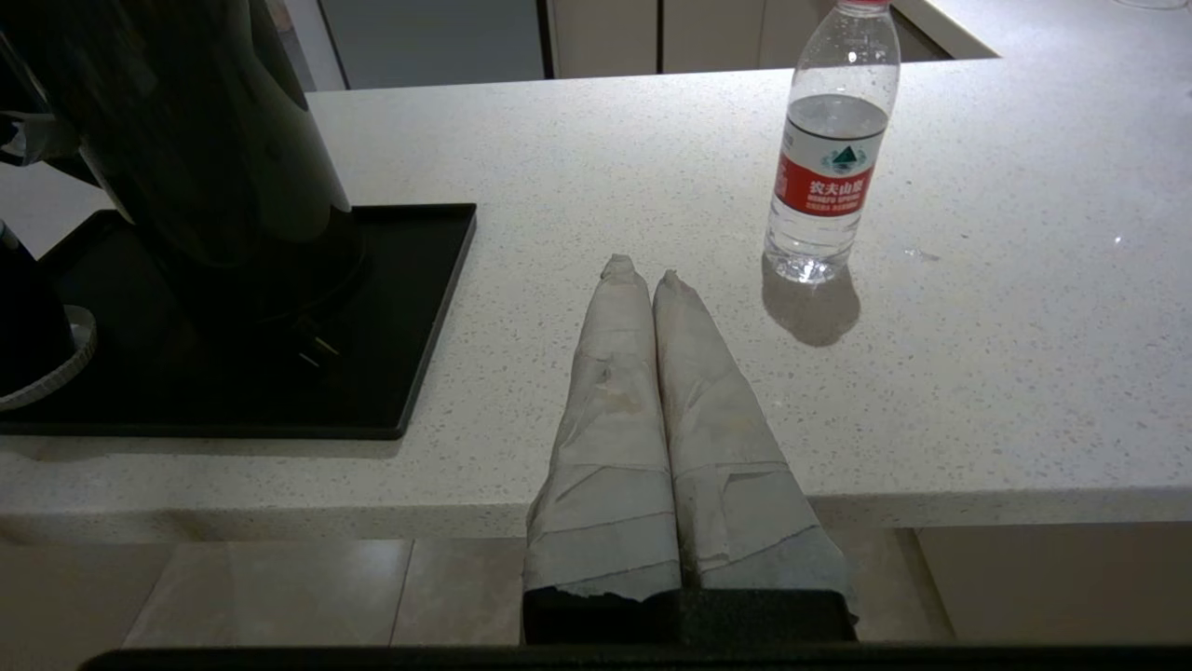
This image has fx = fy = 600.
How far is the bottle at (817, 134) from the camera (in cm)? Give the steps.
Real size ≈ 5.8 cm
Opposite edges: (785, 127), (878, 149)
Size in pixels = √((878 − 785)² + (149 − 127)²) = 96 px
Depth = focal length × real size ÷ size in pixels = 600 × 5.8 ÷ 96 = 36.2 cm
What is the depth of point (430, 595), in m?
1.071
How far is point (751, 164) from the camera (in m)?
0.551
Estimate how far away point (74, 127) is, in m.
0.329
